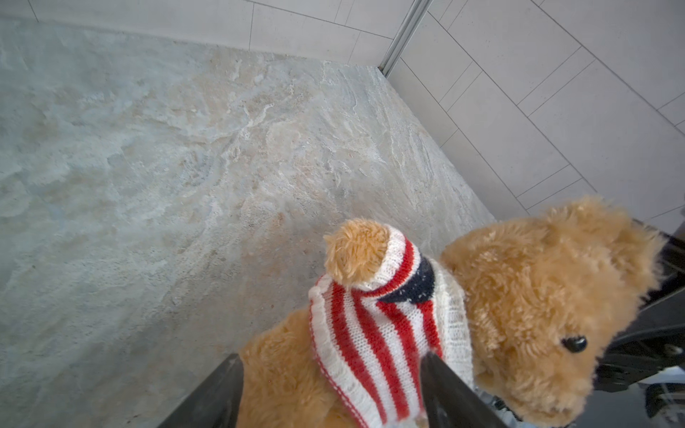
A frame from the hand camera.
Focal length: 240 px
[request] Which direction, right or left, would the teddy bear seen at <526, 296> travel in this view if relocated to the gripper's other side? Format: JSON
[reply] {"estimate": "left"}
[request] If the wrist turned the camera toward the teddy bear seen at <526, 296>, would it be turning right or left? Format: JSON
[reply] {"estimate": "right"}
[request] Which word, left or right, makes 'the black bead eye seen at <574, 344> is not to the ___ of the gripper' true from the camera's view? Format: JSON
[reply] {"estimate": "left"}
